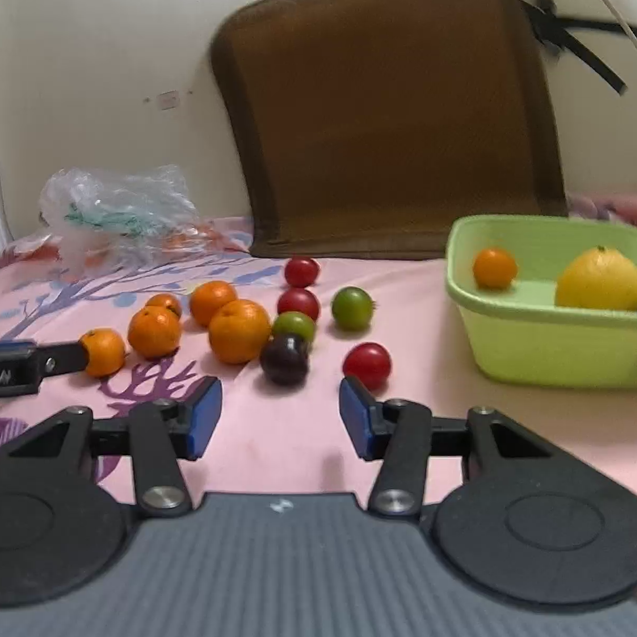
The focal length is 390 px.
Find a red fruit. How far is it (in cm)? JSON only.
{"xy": [367, 366], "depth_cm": 19.5}
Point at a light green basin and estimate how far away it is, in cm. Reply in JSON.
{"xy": [572, 354], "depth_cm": 14.5}
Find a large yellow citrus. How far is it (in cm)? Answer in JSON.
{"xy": [600, 279], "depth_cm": 15.7}
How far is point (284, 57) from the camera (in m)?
0.407
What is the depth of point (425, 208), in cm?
41.7
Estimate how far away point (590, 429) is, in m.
0.133
